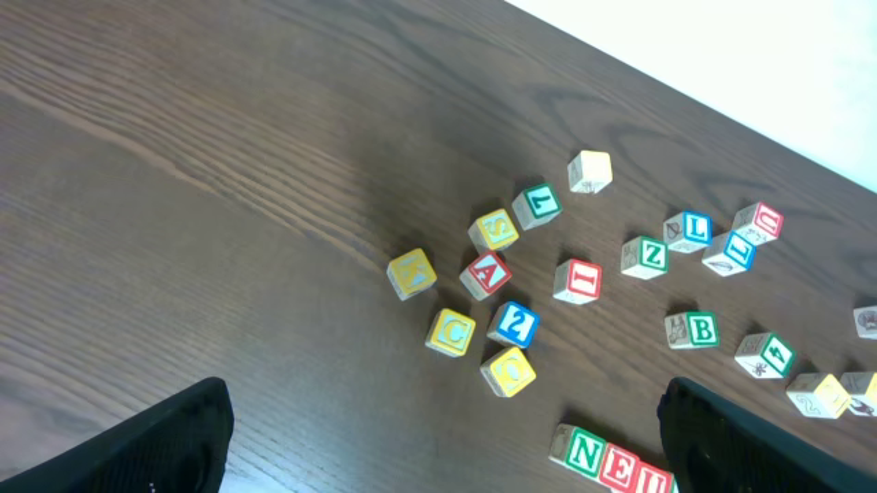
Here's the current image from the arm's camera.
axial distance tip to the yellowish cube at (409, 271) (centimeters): 24.6
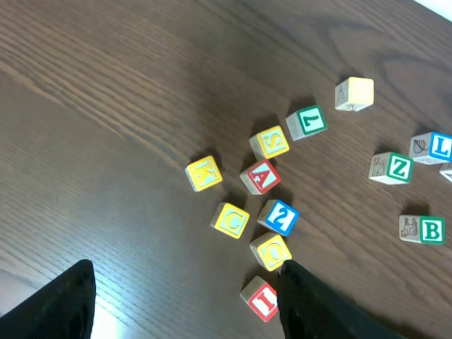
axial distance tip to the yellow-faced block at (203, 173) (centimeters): 22.3
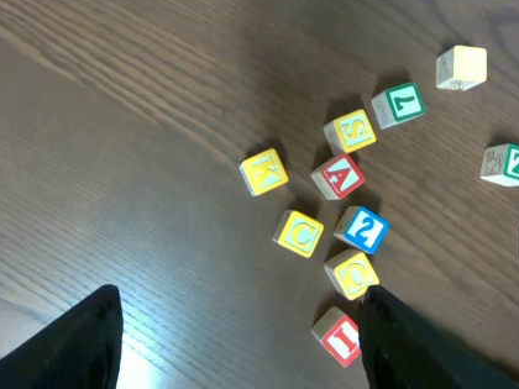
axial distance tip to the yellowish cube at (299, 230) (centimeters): 20.0
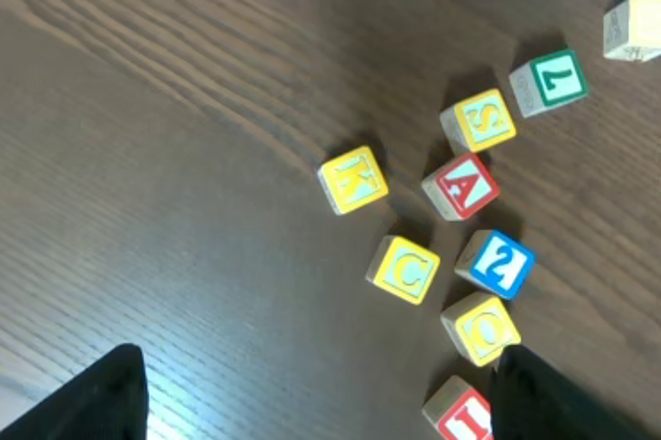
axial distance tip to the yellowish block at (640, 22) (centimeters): 28.6
